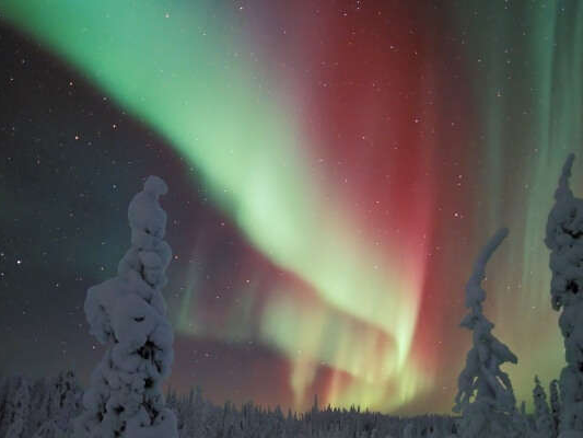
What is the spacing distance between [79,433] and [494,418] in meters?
13.0

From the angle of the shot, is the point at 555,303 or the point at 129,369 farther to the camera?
the point at 555,303

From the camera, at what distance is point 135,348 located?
43.1ft

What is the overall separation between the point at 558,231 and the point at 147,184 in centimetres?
1242

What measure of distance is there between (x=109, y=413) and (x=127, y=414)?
399 millimetres

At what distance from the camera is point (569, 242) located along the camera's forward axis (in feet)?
53.4

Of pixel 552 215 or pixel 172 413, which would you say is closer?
pixel 172 413

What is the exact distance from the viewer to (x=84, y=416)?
1314 cm

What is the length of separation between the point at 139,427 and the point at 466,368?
11380 mm

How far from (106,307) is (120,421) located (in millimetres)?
2688

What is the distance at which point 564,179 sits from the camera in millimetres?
16473

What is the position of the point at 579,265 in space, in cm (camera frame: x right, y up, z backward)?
(876, -142, -1602)

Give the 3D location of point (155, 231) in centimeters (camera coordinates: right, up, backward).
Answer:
(-356, -33, -1459)

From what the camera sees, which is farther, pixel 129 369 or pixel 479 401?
pixel 479 401

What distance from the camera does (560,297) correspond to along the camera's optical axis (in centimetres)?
1618

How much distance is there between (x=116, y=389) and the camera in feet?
42.8

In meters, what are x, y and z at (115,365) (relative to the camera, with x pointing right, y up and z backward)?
(-4.17, -3.47, -13.22)

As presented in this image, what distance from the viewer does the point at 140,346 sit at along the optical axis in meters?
13.2

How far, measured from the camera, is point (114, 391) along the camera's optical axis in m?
13.1

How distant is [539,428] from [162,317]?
16.2 metres

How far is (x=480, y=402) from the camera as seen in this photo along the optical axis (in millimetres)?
18283
